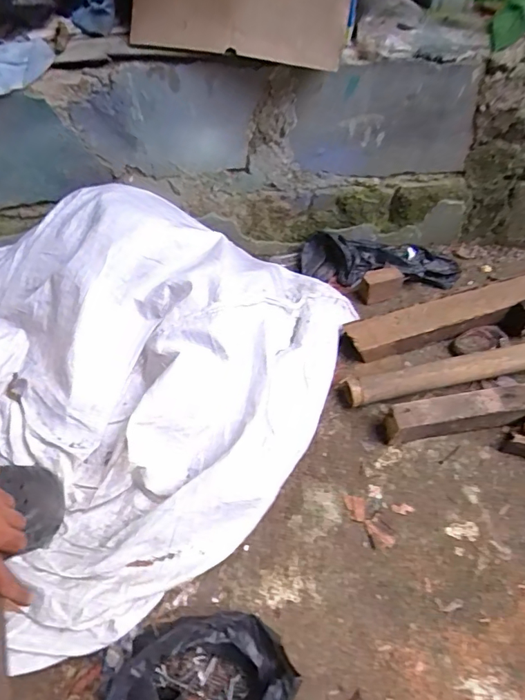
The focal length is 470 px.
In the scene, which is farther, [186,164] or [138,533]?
[186,164]

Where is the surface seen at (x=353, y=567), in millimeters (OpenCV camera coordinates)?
(122, 293, 635)

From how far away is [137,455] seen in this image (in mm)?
636

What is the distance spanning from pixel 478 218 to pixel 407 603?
75.8cm

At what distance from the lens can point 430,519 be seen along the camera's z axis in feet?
2.206

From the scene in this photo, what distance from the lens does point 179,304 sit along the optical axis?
0.708 metres

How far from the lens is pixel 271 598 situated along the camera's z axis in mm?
614

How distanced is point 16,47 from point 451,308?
0.827 meters

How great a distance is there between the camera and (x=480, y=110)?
84.7 cm

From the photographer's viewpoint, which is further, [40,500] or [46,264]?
[46,264]

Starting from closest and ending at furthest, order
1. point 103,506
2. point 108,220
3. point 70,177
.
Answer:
point 103,506
point 108,220
point 70,177

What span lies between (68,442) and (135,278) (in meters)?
0.265

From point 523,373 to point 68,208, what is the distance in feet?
2.679

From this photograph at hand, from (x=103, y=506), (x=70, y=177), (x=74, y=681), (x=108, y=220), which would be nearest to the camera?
(x=74, y=681)

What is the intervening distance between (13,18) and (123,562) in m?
0.818

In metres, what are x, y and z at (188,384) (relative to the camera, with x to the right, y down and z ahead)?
(-0.106, 0.050, 0.675)

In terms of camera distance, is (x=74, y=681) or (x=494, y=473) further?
(x=494, y=473)

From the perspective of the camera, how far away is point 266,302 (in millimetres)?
741

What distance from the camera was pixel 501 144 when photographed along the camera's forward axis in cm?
88.5

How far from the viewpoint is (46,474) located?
65.4cm

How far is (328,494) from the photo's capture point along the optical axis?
0.693m

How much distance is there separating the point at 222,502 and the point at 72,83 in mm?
677

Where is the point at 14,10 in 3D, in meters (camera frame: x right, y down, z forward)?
(-0.375, -0.514, 0.712)
